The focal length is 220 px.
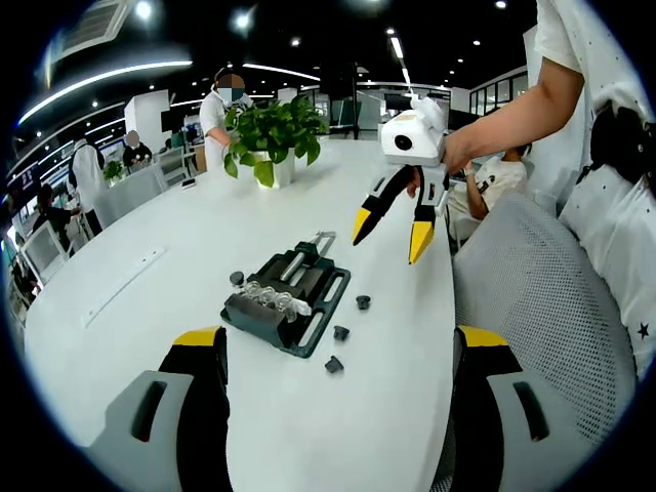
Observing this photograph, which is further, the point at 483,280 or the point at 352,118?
the point at 352,118

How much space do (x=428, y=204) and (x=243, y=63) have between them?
5374 mm

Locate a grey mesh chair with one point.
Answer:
(542, 296)

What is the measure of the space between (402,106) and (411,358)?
4682mm

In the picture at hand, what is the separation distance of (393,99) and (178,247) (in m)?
4.599

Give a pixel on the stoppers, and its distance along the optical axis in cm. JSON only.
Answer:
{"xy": [342, 332], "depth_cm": 22.7}

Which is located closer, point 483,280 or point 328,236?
point 483,280

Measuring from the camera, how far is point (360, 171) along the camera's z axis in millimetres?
837

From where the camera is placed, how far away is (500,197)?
266 millimetres

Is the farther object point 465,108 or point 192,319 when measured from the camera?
point 465,108

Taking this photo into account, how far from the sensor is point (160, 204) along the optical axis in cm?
68.3

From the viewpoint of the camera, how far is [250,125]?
56.2 centimetres

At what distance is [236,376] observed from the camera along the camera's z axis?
0.598 feet

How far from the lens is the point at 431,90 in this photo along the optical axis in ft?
15.358

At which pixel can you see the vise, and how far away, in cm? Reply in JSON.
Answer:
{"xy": [292, 292], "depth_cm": 23.8}

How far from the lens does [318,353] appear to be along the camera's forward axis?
216 millimetres

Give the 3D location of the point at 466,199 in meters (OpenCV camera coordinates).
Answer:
(0.615, -0.184, 0.881)

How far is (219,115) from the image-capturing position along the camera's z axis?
3.808 ft

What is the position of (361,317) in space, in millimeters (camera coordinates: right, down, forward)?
(31, 99, 259)

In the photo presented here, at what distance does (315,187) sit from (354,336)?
1.766ft
